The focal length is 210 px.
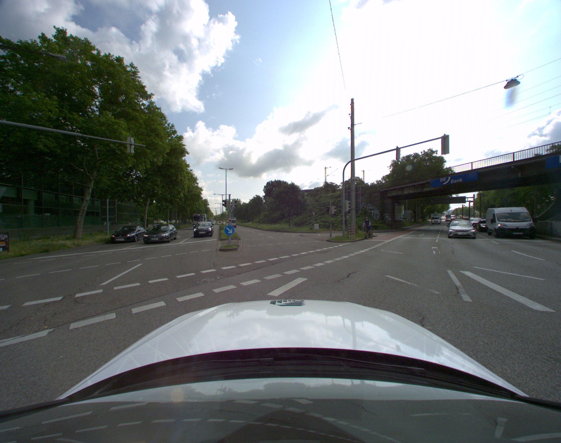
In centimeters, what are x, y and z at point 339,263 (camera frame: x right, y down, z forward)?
(200, 155, 768)

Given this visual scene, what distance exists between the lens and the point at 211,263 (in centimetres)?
804

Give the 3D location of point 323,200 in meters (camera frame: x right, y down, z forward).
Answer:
(8.33, -4.18, 45.32)

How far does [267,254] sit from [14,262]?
11463mm

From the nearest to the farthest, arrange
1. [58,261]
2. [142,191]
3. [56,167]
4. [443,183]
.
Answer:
[58,261]
[56,167]
[443,183]
[142,191]

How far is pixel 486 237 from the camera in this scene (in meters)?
16.4

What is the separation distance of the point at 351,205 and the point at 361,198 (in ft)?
67.8

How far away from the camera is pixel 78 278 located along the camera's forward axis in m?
6.38

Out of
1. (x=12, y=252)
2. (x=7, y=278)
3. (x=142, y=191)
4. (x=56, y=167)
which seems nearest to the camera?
(x=7, y=278)

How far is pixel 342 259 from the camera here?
8.36 metres

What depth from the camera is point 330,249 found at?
37.5 ft

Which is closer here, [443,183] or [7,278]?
[7,278]

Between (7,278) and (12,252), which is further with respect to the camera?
(12,252)

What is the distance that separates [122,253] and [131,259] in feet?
9.19

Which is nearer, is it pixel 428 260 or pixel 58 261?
pixel 428 260

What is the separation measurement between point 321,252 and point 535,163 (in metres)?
21.6

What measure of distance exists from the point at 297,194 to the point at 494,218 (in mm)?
25881

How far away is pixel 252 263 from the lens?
7914mm

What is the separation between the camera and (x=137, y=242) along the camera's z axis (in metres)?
17.8

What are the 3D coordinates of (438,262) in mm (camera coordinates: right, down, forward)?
(5550, 1496, 7574)

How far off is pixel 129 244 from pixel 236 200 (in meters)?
9.09

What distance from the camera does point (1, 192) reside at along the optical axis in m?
25.4

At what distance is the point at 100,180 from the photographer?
22.7 metres
